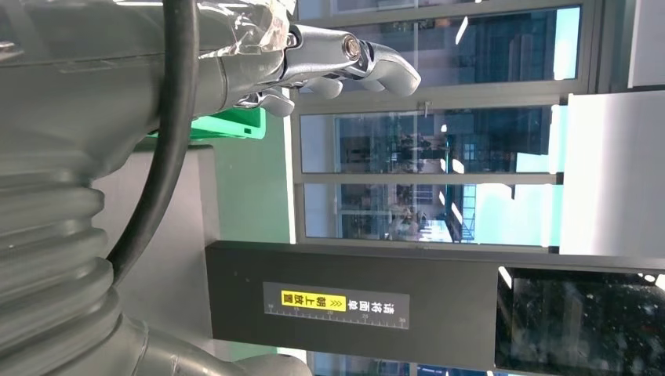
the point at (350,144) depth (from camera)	2.68 m
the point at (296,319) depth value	0.49 m
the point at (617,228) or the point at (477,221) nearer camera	The point at (617,228)
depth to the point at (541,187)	2.29 m
